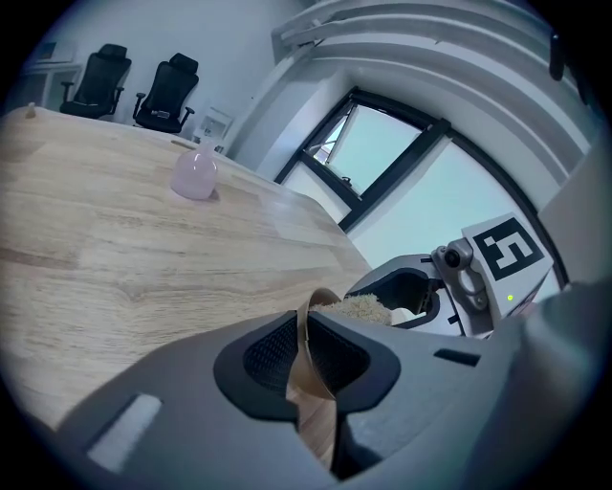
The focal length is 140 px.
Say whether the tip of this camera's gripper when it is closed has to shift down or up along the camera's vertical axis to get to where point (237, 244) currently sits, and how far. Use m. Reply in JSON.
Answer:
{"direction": "up", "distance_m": 0.049}

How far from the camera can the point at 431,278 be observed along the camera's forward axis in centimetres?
12.0

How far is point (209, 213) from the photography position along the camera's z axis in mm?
207

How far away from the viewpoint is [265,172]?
137.2 cm

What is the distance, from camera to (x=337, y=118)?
1164 millimetres

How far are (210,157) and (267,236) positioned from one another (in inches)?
6.81

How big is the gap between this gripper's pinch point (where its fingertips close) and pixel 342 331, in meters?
0.044

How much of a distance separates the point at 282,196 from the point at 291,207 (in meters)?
0.055

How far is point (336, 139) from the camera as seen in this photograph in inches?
53.68

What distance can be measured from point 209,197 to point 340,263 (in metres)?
0.373

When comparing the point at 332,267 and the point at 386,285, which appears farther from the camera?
the point at 332,267

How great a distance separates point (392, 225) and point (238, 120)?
1.979 metres

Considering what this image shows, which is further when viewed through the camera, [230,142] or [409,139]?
[230,142]

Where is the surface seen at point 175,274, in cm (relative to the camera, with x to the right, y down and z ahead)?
(-13.1, 3.4, 11.7)

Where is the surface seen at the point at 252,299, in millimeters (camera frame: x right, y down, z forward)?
(-62, 70, 163)

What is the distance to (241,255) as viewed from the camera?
0.198 m

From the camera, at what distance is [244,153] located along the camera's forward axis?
60.12 inches

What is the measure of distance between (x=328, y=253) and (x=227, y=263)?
0.295 meters

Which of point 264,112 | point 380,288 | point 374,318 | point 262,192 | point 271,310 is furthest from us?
point 264,112

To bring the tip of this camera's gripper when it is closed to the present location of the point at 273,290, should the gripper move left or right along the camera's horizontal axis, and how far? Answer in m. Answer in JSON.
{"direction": "left", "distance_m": 0.051}

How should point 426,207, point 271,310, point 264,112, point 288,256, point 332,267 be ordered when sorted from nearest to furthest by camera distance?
point 271,310
point 288,256
point 332,267
point 426,207
point 264,112

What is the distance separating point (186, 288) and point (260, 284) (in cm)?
9.1

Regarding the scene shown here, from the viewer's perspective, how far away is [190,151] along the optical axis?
0.172 m

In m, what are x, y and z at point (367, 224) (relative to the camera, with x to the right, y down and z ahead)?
(0.463, -0.124, 0.990)

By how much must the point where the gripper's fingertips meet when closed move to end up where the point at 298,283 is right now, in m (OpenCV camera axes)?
(-0.016, 0.018, 0.128)

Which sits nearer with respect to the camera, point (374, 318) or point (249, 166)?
point (374, 318)

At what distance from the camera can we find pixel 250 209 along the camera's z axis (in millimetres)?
297
